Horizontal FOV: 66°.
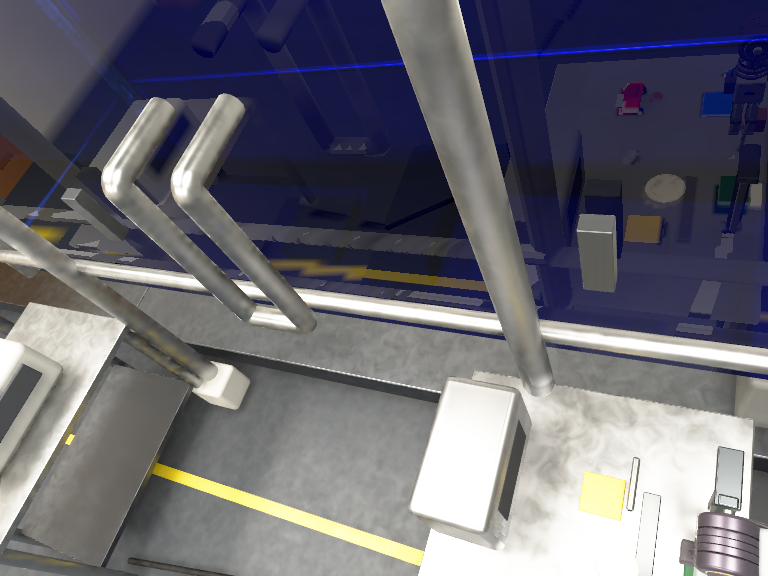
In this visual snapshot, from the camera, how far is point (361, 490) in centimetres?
232.3

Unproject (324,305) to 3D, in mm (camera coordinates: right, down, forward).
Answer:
(-156, 46, 1539)

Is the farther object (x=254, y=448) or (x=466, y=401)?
(x=254, y=448)

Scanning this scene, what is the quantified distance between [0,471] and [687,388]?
7.730ft

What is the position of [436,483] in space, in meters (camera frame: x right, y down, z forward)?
(0.110, 0.411, 1.231)

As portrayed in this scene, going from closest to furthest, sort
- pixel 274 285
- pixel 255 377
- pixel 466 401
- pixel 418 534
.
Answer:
1. pixel 274 285
2. pixel 466 401
3. pixel 418 534
4. pixel 255 377

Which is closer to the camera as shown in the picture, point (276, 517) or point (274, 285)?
point (274, 285)

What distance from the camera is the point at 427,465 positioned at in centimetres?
125.8

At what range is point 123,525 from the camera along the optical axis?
237.4cm

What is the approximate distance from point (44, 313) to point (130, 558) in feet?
3.578

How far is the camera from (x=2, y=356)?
201.4cm

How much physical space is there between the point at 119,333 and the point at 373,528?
1.210 meters

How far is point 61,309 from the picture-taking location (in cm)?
239.1

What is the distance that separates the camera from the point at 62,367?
217.9 cm

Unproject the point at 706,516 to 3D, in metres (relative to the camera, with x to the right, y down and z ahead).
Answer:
(0.430, 0.305, 0.782)

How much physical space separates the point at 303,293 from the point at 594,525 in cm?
89.3

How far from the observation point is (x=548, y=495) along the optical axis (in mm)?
1353

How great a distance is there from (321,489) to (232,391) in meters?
0.621

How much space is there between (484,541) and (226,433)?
172.7cm

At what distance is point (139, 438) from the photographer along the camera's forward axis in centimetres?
256.1

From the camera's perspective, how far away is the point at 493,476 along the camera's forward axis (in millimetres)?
1201

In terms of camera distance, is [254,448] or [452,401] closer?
[452,401]

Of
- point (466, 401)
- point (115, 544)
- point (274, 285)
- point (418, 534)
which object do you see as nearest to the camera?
point (274, 285)
